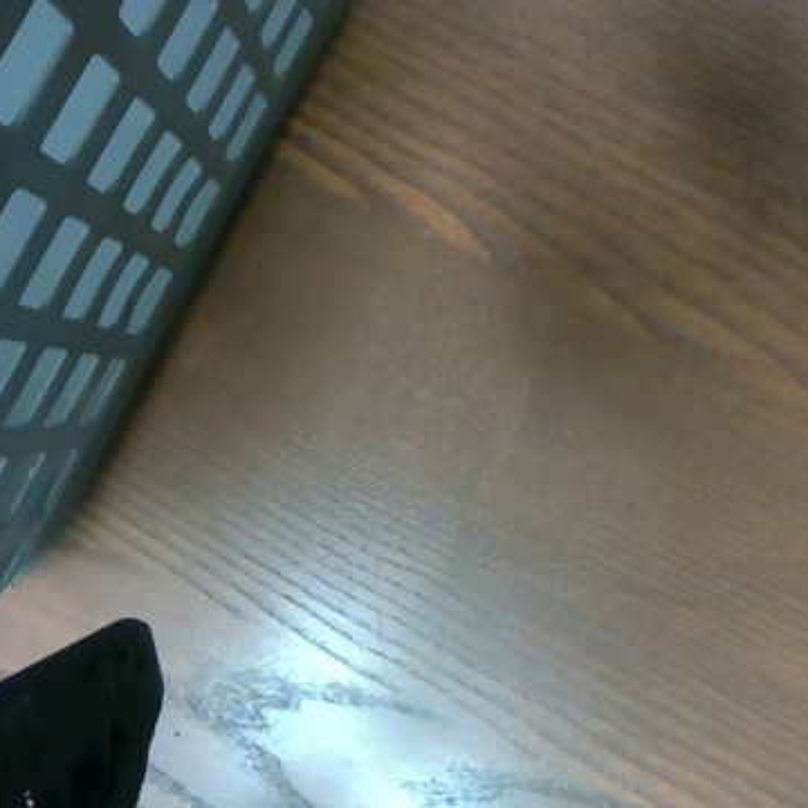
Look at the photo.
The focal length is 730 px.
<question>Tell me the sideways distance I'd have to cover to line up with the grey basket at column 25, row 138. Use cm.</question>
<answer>10.7 cm to the left</answer>
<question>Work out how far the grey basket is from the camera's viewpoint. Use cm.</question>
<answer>16.2 cm</answer>
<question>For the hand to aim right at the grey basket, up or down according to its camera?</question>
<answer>up</answer>
